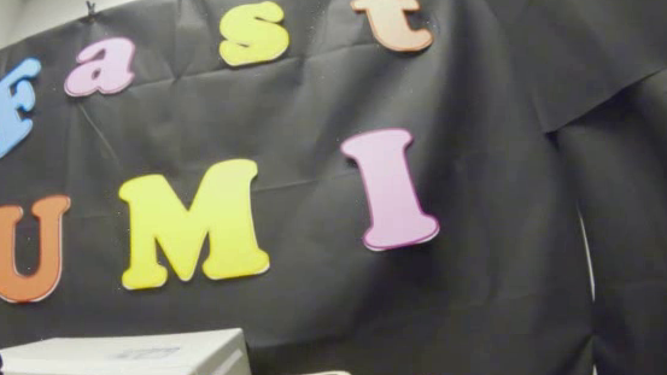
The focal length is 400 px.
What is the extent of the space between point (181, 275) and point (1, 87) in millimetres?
939

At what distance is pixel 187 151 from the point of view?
898 millimetres

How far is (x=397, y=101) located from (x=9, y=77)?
3.906 ft

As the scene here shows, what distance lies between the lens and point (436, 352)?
0.73m

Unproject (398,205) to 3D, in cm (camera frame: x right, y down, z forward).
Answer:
(14.2, 4.3, 83.5)

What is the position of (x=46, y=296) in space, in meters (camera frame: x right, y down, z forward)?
(-0.716, 0.284, 0.736)

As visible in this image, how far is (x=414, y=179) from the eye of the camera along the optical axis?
0.85 m

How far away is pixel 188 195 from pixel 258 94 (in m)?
0.34

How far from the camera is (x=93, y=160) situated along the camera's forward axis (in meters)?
0.88

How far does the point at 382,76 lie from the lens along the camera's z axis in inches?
37.73

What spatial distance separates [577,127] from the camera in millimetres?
764

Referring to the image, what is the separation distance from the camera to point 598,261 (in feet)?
2.33

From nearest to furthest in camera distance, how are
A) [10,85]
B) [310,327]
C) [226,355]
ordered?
[226,355] → [310,327] → [10,85]

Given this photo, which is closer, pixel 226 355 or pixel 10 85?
pixel 226 355

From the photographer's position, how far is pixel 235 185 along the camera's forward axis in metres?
0.87

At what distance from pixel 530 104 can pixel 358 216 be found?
1.863 ft

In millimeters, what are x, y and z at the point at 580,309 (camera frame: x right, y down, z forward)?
(584, 293, 727)

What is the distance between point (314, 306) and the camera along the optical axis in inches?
30.08

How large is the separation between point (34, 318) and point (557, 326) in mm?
1264

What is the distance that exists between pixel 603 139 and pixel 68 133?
1.33 meters

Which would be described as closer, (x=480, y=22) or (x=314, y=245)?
(x=314, y=245)

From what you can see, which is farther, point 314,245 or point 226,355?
point 314,245

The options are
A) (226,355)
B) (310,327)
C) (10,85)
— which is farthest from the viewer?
(10,85)
